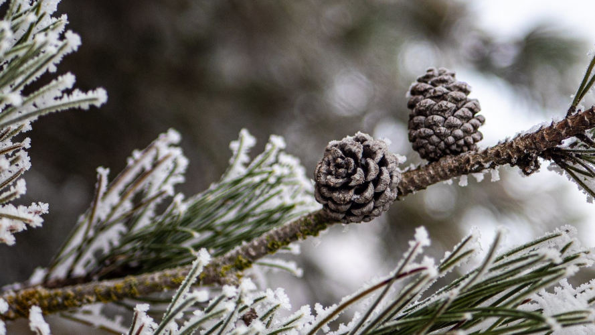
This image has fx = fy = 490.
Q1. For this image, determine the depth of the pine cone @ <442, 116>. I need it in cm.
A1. The camera is 21.9 cm from the pine cone @ <442, 116>.

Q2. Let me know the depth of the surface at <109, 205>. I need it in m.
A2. The surface at <109, 205> sits about 0.262 m away.

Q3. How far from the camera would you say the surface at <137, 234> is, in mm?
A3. Somewhere near 267 mm.

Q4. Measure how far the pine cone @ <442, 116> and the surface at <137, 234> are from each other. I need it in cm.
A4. Around 17.2 cm, point to point.

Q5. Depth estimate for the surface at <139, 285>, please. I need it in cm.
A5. 24.0 cm from the camera.

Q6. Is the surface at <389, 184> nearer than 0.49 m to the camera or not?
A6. yes

